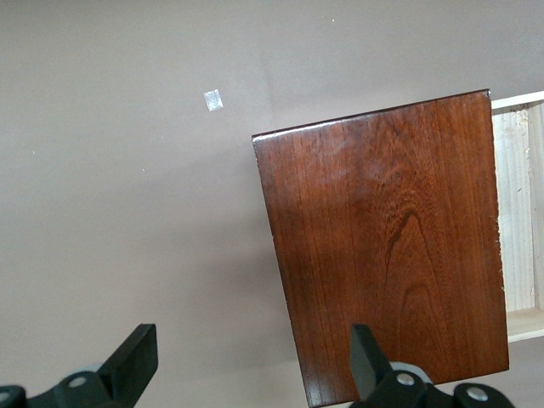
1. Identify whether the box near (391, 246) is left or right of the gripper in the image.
Right.
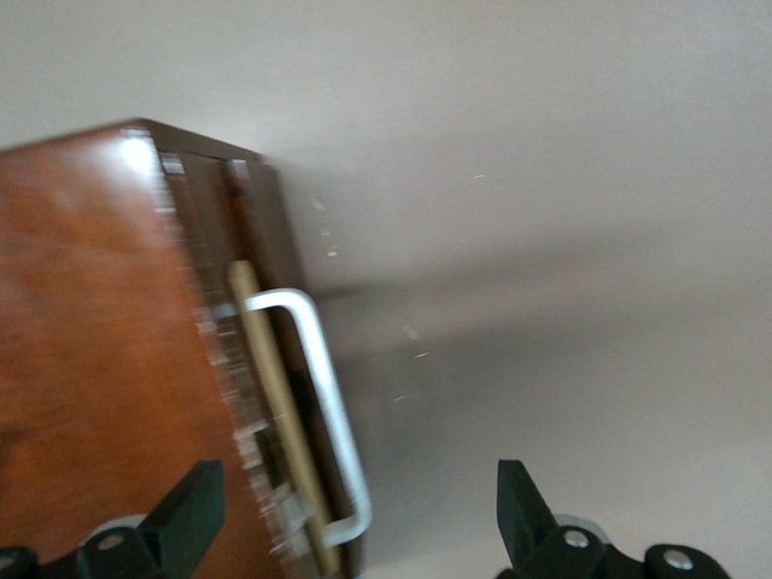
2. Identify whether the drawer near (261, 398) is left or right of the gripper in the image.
Left.
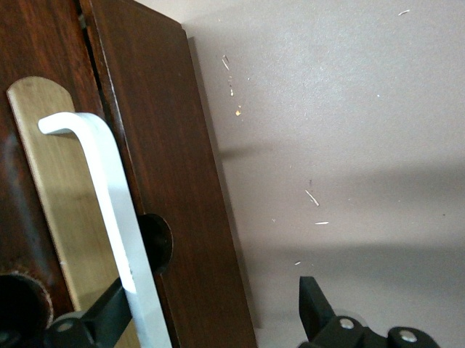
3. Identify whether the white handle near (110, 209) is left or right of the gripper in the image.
Left.
